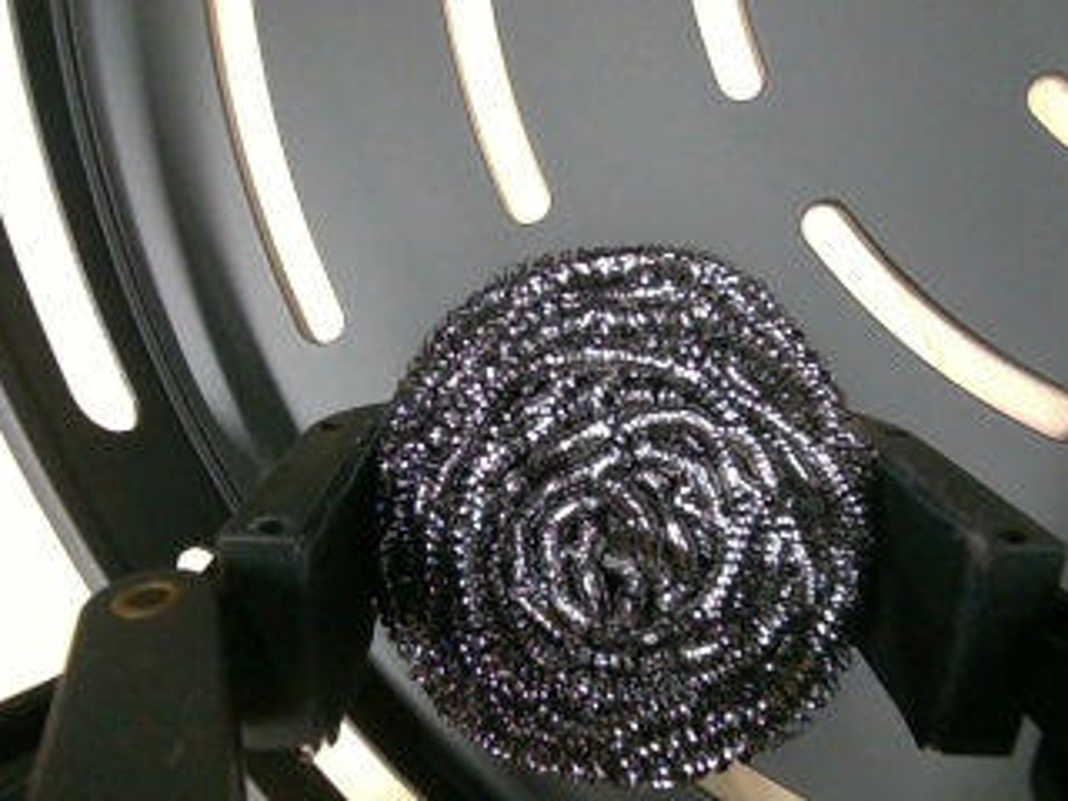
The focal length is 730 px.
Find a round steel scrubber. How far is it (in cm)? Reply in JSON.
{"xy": [625, 452], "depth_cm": 6.5}
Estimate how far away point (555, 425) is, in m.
0.068
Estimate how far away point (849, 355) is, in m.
0.119
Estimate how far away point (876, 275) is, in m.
0.118
